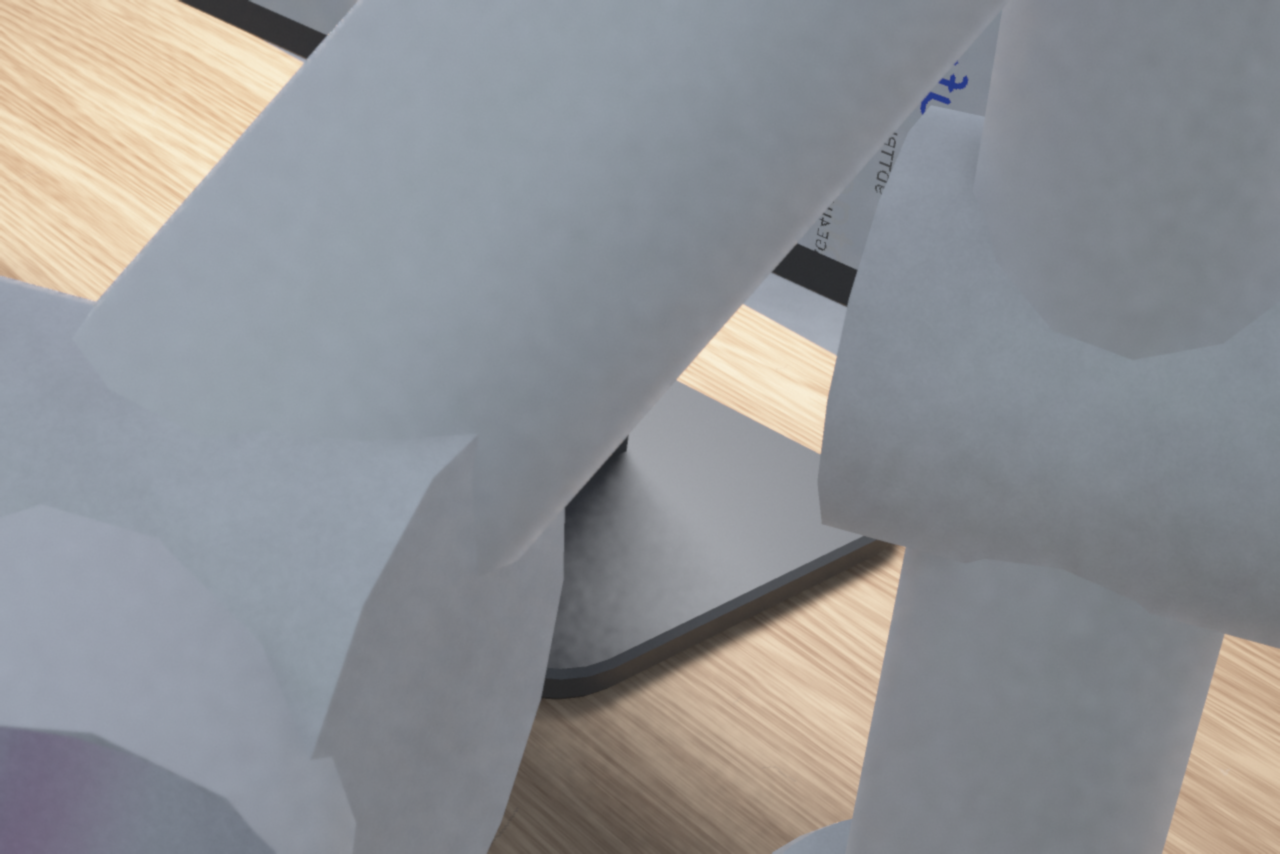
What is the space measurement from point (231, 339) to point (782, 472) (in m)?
0.44

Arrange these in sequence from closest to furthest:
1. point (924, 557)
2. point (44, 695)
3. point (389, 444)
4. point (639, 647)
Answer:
point (44, 695), point (389, 444), point (924, 557), point (639, 647)

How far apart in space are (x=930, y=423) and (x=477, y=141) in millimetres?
134

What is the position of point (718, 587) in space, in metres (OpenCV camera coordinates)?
(0.023, 0.046, 0.600)

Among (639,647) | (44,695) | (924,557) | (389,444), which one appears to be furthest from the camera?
(639,647)

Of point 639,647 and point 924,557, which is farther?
point 639,647

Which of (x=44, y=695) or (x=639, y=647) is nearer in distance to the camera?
(x=44, y=695)

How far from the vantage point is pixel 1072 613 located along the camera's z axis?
360mm

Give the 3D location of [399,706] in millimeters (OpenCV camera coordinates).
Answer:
(-27, 32, 236)

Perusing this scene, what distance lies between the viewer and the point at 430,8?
23.7 centimetres

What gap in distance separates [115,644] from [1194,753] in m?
0.42

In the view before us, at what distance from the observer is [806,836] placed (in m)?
0.46

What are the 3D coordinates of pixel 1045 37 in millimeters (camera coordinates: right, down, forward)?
(61, -59, 313)

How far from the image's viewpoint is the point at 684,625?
1.907 feet

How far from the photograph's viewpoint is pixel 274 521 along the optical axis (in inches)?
8.83

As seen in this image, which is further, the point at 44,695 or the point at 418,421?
the point at 418,421

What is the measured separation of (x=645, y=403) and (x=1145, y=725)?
0.513ft

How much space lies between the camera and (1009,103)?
32.8cm

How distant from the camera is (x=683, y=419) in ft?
2.27

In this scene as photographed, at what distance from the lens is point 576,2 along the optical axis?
0.23 m

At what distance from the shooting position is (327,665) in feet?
0.71

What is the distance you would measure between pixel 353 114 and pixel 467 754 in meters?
0.08

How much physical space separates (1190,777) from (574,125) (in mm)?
385
